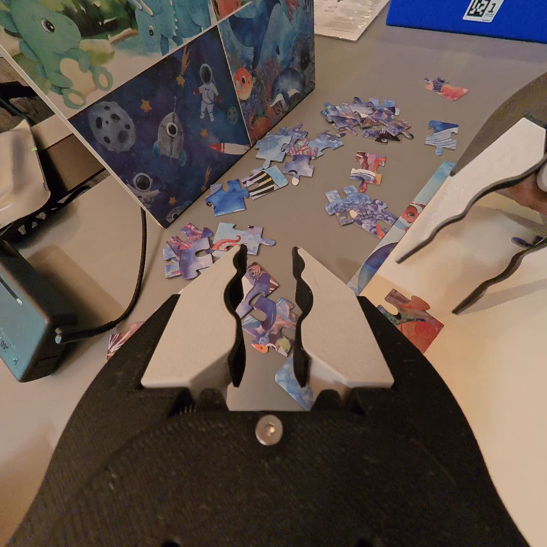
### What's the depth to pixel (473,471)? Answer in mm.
It's about 48 mm away.

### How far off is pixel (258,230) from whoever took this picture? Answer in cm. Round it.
Close to 24 cm.

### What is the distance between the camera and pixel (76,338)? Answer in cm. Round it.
It's roughly 17 cm from the lens.

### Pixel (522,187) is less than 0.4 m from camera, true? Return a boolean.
True

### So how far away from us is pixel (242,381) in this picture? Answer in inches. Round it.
7 in or so.

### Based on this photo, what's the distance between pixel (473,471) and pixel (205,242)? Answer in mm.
That's roughly 227 mm.

